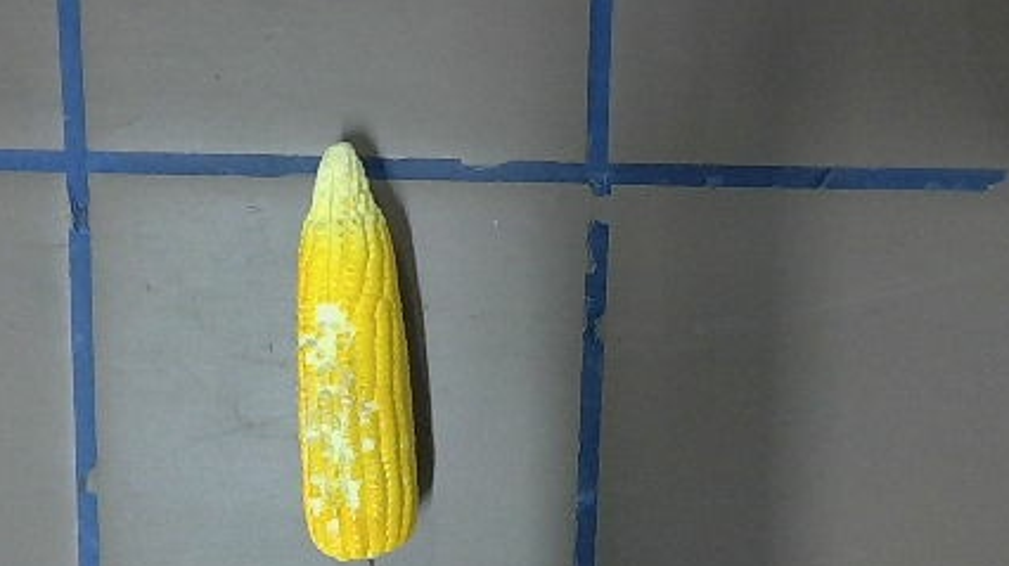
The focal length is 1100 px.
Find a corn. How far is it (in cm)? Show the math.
Location: (351, 323)
Edge pixels: (337, 145), (364, 556)
Size in the image = sqrt((364 - 337)^2 + (556 - 145)^2) = 412 px
Physical size ≈ 18.1 cm
Distance from the camera = focal length * physical size / size in the image = 1100 * 18.1 / 412 = 48.3 cm
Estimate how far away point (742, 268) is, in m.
0.506
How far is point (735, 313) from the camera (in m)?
0.510
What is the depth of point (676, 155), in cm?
49.8
